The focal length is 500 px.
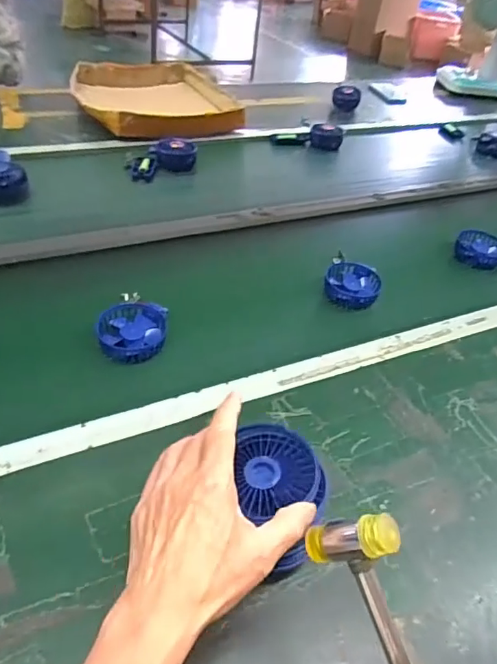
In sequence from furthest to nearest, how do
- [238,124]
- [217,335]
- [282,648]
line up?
[238,124] → [217,335] → [282,648]

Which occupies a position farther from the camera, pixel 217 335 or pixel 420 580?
pixel 217 335

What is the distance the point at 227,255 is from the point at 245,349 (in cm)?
18.3

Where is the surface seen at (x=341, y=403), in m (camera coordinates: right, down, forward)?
(0.110, 0.084, 0.597)

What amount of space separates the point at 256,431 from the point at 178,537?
13.2 cm

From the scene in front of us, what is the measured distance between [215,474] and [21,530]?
22.8 centimetres

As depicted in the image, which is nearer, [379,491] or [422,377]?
[379,491]

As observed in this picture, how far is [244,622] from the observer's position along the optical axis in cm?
41.3

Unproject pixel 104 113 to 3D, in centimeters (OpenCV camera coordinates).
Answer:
(-31.6, -48.0, 110.7)

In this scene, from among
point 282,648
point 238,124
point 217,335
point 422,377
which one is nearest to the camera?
point 282,648

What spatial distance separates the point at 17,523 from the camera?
0.451 meters

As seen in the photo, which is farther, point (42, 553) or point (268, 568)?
point (42, 553)

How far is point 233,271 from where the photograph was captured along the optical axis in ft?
3.199

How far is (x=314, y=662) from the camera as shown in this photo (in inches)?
15.79

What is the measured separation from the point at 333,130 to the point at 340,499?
99.6 centimetres

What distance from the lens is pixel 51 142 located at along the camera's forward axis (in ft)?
3.808

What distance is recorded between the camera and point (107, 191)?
103.5 centimetres

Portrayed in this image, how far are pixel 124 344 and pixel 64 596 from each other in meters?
0.304

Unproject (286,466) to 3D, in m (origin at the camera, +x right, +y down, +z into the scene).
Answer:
(0.031, 0.108, 0.404)

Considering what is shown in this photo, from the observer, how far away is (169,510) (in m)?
0.325

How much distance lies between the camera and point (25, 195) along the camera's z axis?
3.077 ft

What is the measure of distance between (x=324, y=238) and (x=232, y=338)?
0.267m

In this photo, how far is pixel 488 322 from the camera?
0.752 metres
